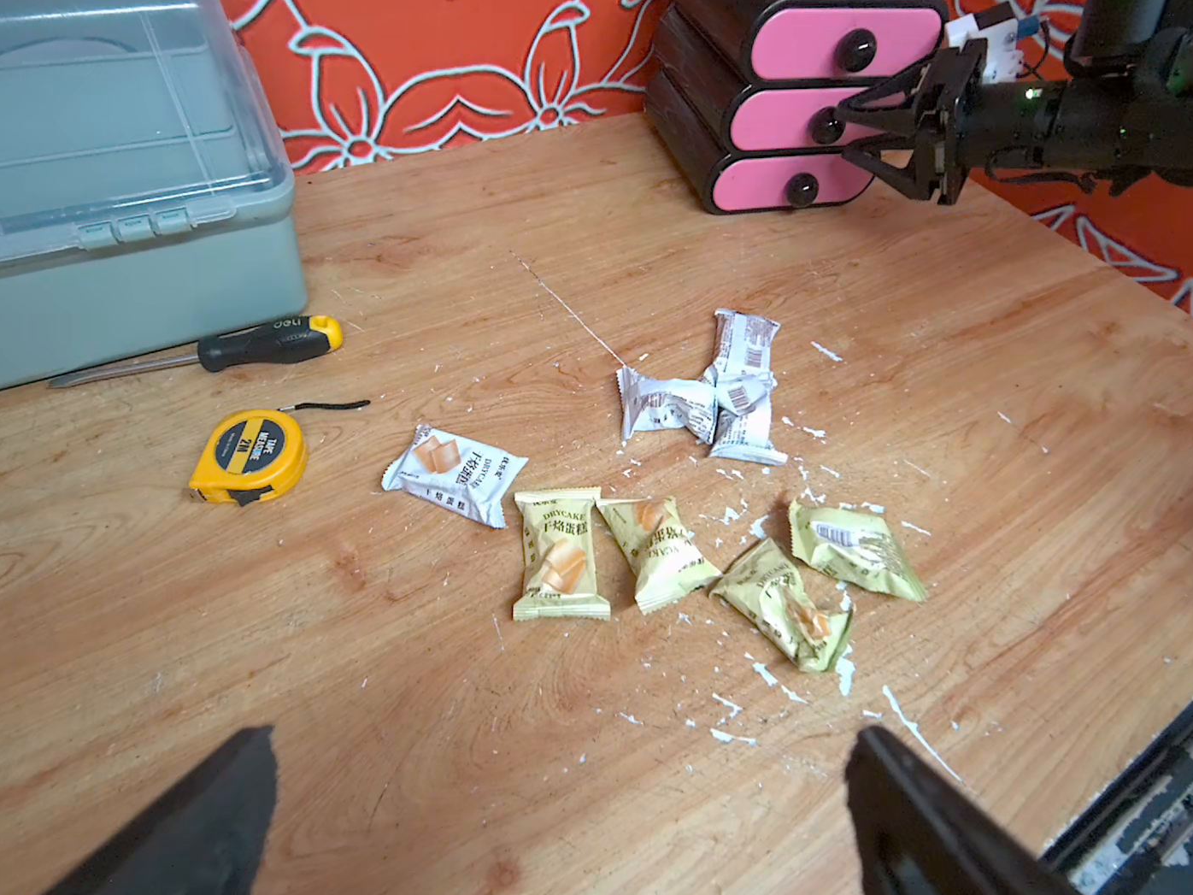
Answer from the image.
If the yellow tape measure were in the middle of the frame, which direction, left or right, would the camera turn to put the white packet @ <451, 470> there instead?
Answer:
right
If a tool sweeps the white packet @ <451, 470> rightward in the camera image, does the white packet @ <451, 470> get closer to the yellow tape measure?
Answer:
no
